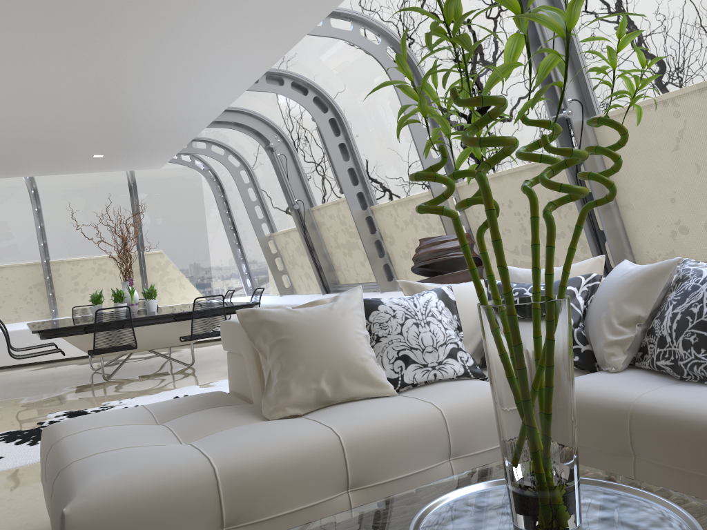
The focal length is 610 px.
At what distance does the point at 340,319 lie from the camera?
2.71 metres

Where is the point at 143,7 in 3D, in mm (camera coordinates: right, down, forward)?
(-1376, -1693, 4020)

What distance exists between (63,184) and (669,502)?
1059cm

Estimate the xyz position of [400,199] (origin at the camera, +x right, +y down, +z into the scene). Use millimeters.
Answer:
(502, -693, 6503)

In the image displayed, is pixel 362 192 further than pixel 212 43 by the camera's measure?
Yes

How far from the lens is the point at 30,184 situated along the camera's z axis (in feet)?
32.9

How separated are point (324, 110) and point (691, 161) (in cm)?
415

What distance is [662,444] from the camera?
2.11 meters

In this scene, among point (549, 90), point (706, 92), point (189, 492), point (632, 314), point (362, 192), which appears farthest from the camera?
point (362, 192)

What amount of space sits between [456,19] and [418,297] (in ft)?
5.88

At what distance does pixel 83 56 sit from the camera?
4.73 m

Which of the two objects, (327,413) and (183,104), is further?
(183,104)

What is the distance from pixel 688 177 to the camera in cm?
388

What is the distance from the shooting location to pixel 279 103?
7508 mm

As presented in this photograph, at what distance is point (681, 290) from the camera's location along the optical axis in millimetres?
2490

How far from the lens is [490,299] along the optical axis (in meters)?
3.26

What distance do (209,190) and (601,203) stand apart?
10188 mm

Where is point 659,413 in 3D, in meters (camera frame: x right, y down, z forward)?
(1.07, 0.52, 2.13)

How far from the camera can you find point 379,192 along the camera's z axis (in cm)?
693

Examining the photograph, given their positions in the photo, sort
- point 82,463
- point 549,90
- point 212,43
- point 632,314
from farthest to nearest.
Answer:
point 212,43 → point 549,90 → point 632,314 → point 82,463

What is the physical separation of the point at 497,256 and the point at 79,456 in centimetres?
174

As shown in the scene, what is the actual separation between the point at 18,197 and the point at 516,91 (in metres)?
8.65

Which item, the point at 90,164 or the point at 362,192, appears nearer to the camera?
the point at 362,192
